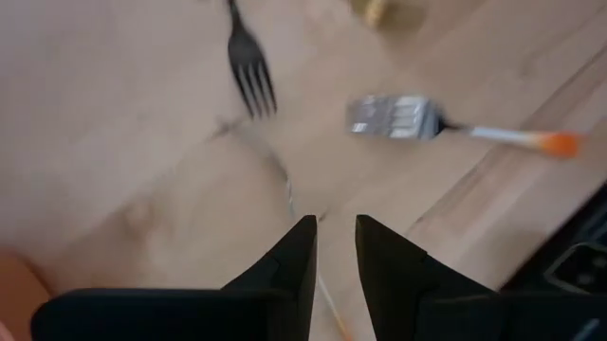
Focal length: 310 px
Prompt: Rotate this picture by 180°. Which side is the orange-handled fork at x=398, y=116 on relative to the dark fork at x=248, y=65, left or right? Return JSON.
Response: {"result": "left"}

Prompt: A sideways reach starts at the dark fork at x=248, y=65 and ends at the orange-handled fork at x=398, y=116. Which image direction is that, right or left? Return JSON.
Response: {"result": "right"}

Prompt: Viewed upside down, would the thin orange-handled utensil at x=288, y=193 look higher in the photo than the orange-handled fork at x=398, y=116? Return JSON.
Response: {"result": "yes"}

